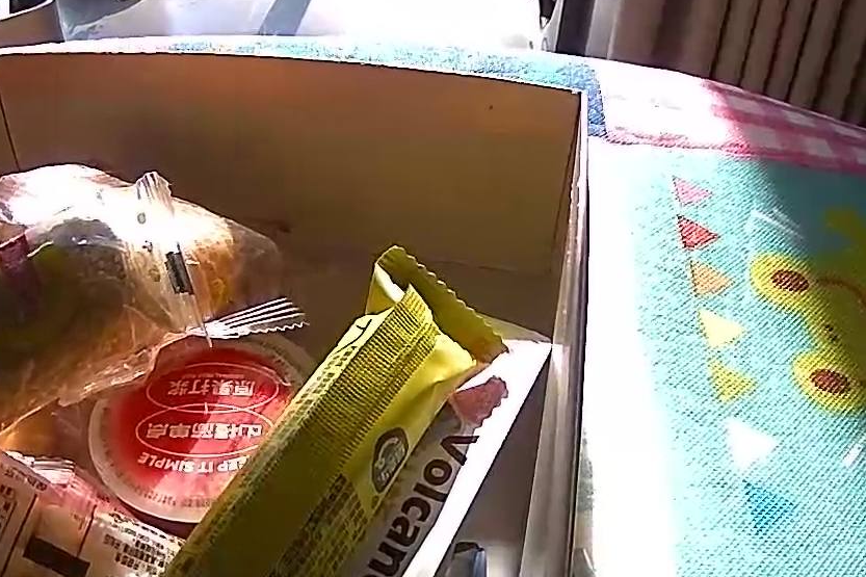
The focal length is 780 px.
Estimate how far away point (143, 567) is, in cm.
14.6
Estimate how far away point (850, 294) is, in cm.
27.5
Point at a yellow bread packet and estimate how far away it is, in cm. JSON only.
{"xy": [267, 553], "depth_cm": 13.6}
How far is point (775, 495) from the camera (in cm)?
21.2
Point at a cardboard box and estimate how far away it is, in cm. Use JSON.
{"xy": [336, 159], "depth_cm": 22.6}
